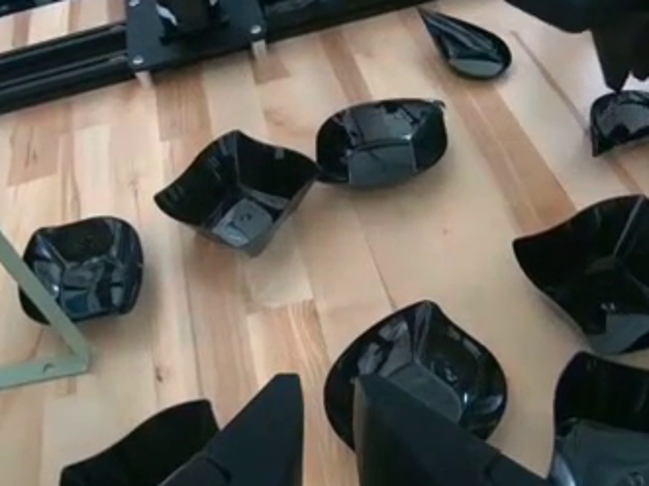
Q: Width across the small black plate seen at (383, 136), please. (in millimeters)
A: 91 millimeters
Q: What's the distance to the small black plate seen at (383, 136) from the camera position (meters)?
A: 0.449 meters
